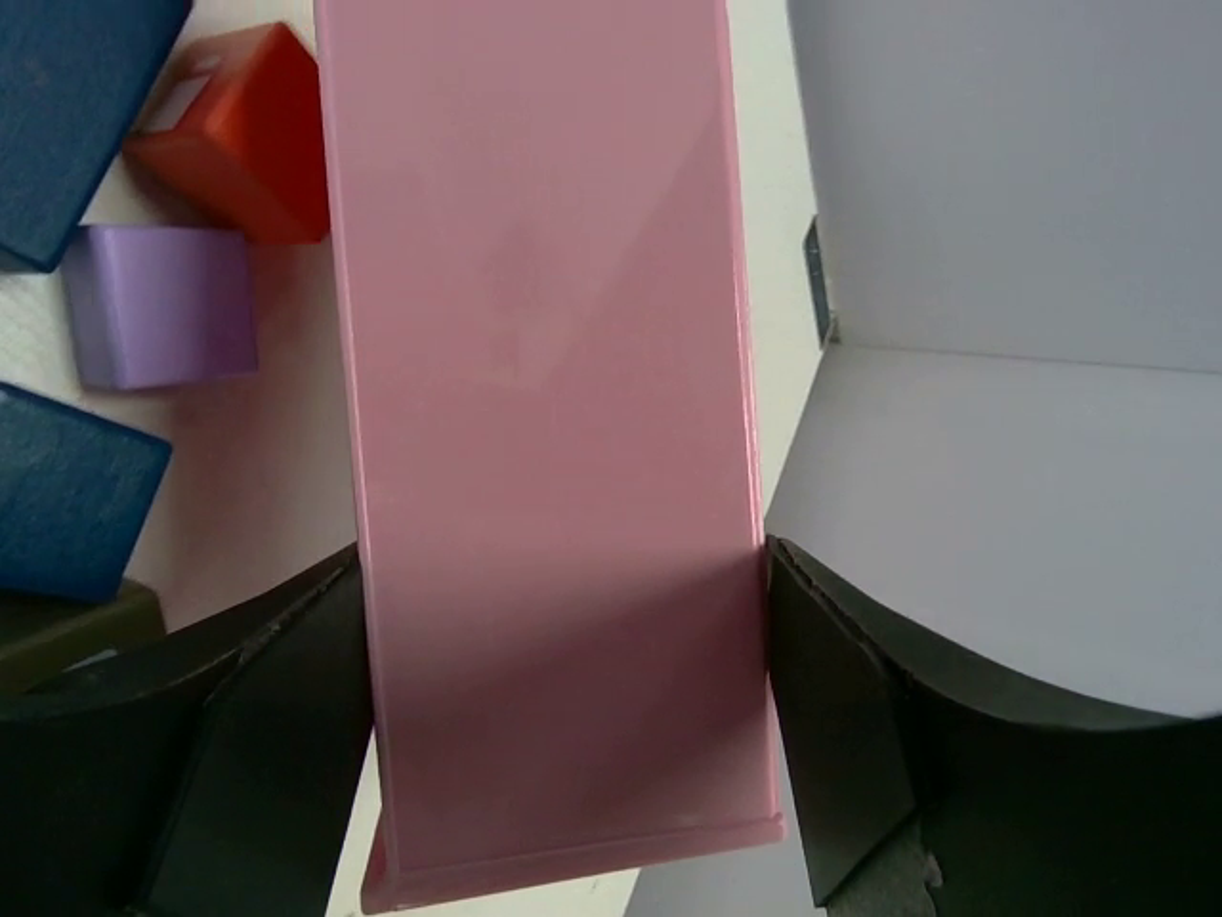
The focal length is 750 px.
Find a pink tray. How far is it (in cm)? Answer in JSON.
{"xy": [545, 381], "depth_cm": 12.1}
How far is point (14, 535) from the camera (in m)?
0.111
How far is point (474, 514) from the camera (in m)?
0.121
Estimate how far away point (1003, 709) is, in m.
0.066
